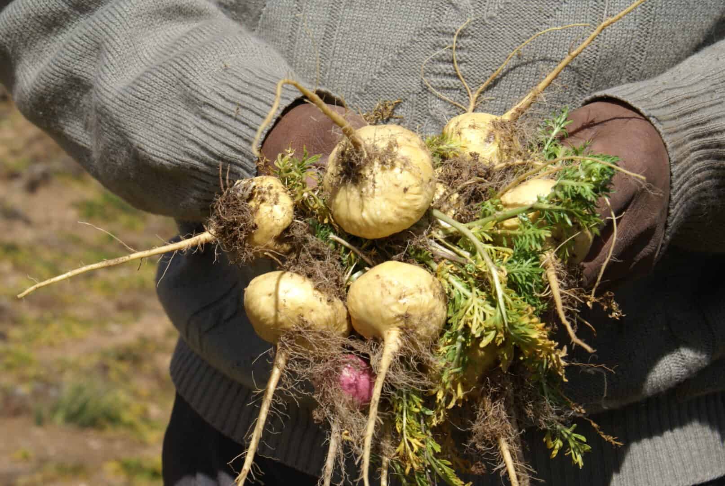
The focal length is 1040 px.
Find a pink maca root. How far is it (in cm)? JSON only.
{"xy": [357, 379], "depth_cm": 59.1}
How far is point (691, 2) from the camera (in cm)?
64.3
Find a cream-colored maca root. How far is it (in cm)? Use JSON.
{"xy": [380, 183], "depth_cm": 57.4}
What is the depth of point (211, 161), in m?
0.637
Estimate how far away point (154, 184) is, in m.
0.669
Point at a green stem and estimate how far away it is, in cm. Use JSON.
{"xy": [483, 257], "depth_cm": 57.1}
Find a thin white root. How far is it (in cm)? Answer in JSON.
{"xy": [125, 259], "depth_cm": 60.0}
